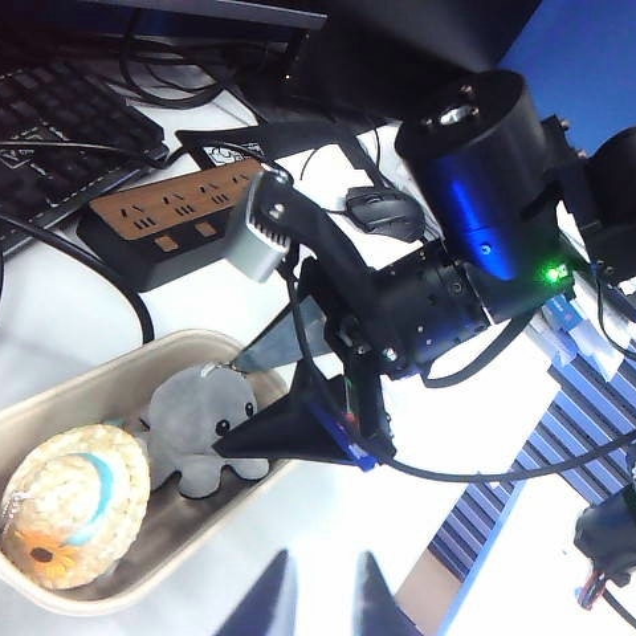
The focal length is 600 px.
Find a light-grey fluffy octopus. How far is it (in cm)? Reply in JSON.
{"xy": [203, 422], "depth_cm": 33.6}
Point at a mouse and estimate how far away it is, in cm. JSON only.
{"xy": [380, 204], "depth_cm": 67.7}
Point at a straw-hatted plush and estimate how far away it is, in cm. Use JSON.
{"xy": [76, 497], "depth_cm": 27.1}
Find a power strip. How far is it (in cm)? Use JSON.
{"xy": [176, 225], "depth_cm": 46.9}
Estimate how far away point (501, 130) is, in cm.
24.9
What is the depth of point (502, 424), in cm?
58.1
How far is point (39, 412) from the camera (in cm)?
30.4
